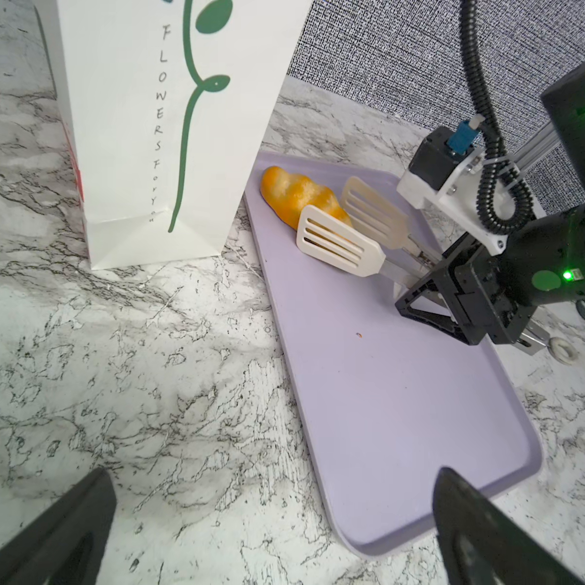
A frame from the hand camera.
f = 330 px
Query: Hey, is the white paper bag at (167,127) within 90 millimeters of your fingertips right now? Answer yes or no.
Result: no
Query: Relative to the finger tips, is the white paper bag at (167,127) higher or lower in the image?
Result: higher
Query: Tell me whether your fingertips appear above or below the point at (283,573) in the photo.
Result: above
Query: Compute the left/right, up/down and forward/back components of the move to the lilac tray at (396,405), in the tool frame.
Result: right: 12.0 centimeters; down: 13.3 centimeters; forward: 16.9 centimeters
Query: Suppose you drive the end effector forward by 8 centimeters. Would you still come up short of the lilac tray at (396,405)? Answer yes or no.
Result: yes
